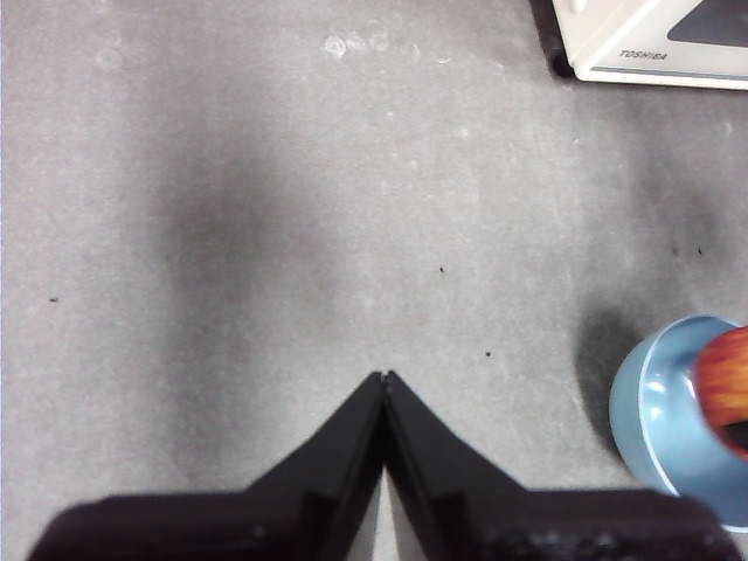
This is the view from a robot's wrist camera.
1. How much farther forward along the gripper's pointing direction is the blue bowl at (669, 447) than the fingertips? Reply in plain English.
The approach depth from the fingertips to the blue bowl is about 17.0 cm.
2. Would a move to the left bring the gripper in line with the blue bowl? Return a boolean.
False
3. In its own camera frame, must the tool tip rise or drop to point straight at the blue bowl? Reply in plain English.
For the jaws to point directly at the blue bowl, the camera frame direction is down.
